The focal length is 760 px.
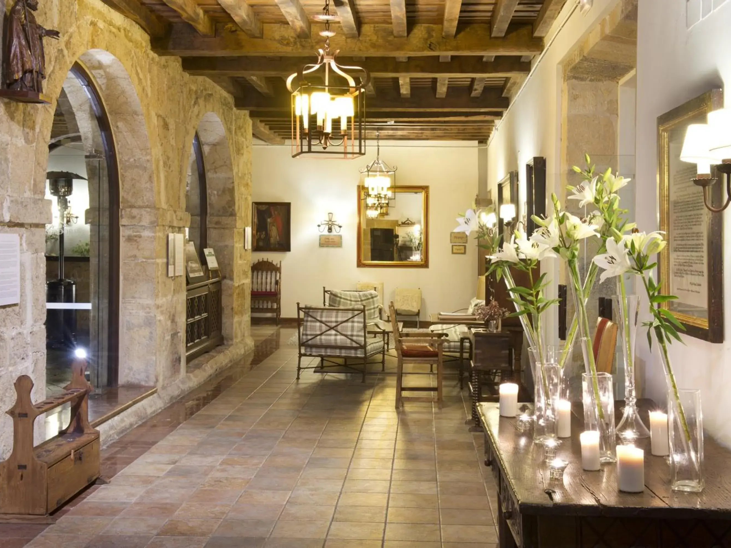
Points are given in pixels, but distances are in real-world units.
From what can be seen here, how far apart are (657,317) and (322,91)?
11.4 ft

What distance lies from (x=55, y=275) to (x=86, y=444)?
2300mm

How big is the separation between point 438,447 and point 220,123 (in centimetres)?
493

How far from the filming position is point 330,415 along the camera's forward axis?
6.39m

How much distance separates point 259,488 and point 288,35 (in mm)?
3758

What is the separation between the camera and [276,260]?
43.8 feet

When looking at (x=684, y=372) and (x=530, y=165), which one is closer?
(x=684, y=372)

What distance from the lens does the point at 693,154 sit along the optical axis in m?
2.63

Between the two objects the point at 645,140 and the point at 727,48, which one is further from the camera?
the point at 645,140

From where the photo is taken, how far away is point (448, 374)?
8.49m

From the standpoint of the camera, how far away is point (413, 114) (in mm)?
10120

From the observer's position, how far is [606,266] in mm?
2257

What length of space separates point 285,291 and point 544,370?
1076 cm

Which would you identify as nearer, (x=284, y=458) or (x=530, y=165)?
(x=284, y=458)

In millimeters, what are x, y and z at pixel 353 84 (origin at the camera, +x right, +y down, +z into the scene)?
(-79, -1291, 5207)

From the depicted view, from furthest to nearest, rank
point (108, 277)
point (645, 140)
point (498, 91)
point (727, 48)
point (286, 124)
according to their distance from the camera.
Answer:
point (286, 124) → point (498, 91) → point (108, 277) → point (645, 140) → point (727, 48)

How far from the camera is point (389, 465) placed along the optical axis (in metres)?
4.94

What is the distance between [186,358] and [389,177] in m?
5.71

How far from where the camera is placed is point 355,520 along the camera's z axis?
392cm

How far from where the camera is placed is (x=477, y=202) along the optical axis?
12.0 m

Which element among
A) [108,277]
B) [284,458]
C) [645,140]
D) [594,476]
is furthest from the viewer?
[108,277]

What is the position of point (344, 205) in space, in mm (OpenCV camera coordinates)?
(-358, -1194, 13233)

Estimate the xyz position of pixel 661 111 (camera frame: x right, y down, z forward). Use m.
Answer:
(1.36, -0.75, 3.51)
